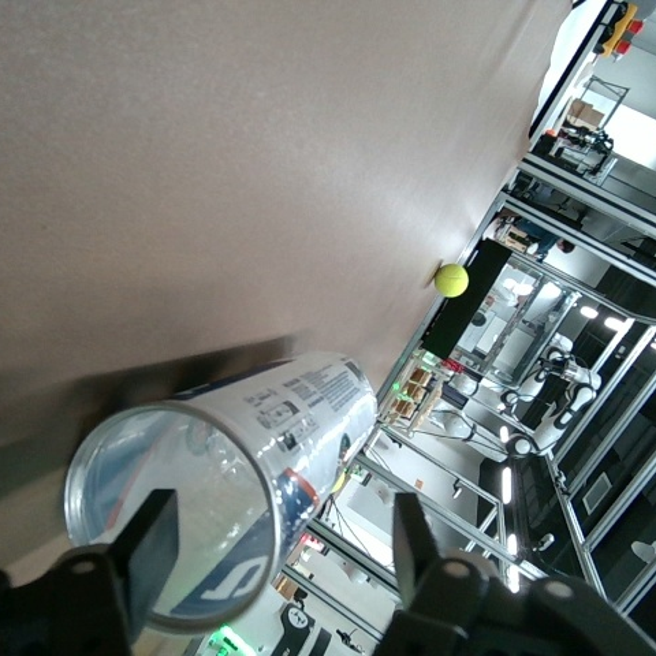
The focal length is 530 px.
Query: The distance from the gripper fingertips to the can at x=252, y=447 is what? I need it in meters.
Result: 0.03 meters
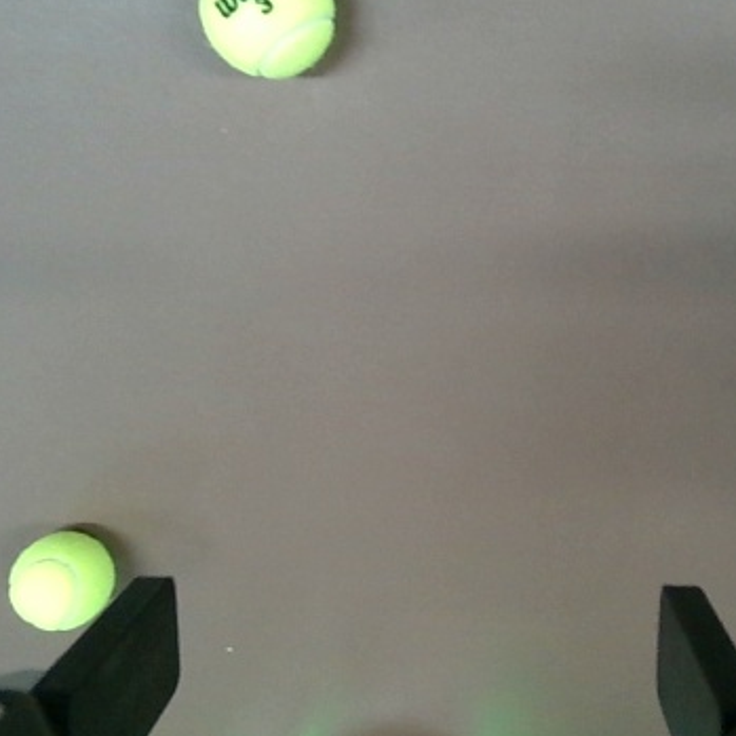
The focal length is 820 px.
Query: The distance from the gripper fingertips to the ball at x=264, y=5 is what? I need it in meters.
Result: 0.33 meters
